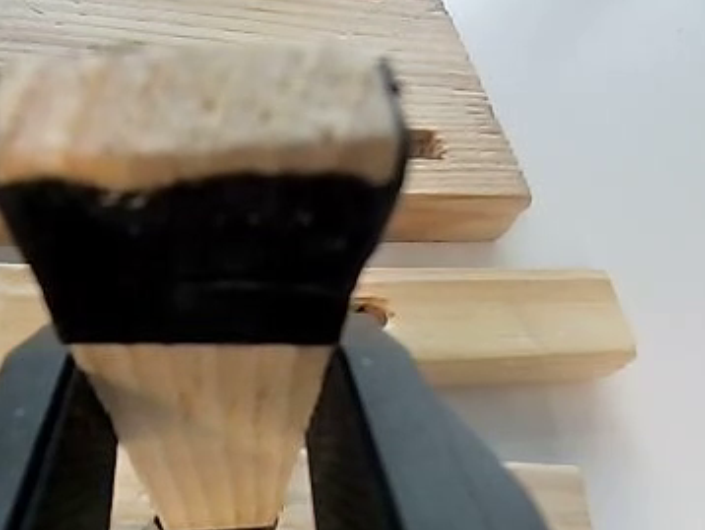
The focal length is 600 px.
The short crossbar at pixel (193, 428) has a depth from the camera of 3.0 in.
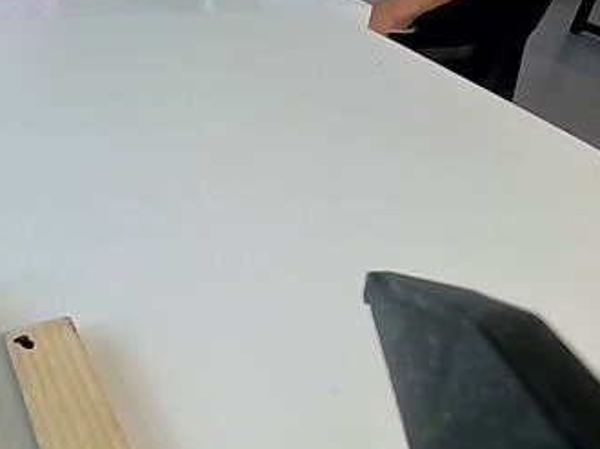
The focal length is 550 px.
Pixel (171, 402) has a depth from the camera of 6.8 in.
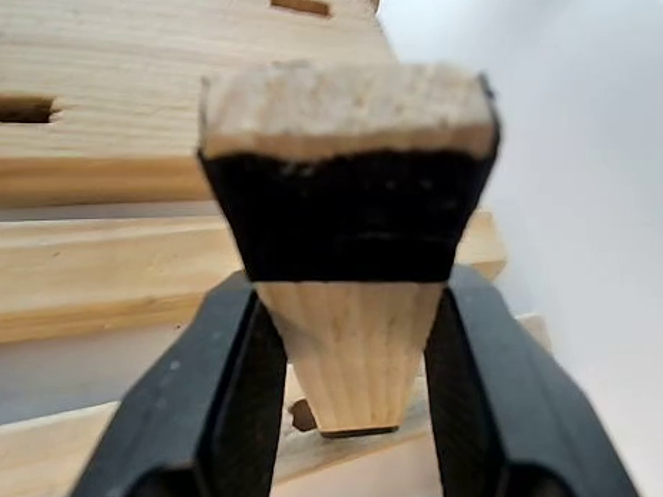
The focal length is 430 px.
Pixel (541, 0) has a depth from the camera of 14.9 in.
